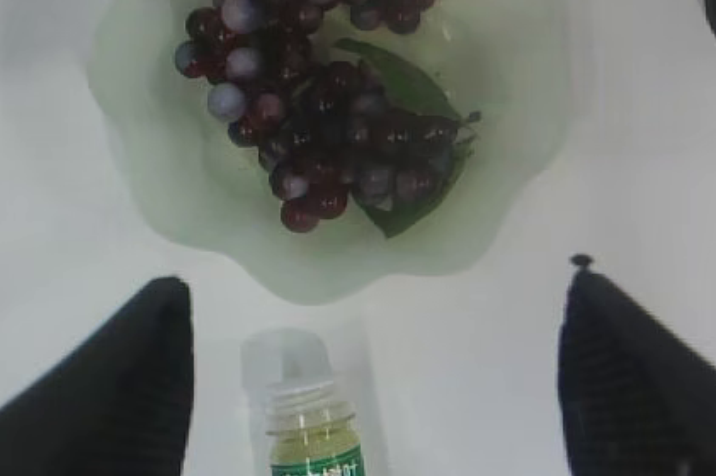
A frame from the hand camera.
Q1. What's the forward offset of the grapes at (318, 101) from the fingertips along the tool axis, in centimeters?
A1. 25.4 centimeters

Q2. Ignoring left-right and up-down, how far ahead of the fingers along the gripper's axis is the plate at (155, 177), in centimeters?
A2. 23.9 centimeters

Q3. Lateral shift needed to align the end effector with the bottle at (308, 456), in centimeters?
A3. 2.5 centimeters to the left

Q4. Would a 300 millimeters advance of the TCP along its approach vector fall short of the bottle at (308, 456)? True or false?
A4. False

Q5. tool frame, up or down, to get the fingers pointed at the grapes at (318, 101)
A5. Down

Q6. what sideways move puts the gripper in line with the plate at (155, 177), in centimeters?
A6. 9.6 centimeters to the left

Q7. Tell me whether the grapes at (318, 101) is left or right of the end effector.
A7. Left

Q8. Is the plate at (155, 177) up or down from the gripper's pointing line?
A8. Down

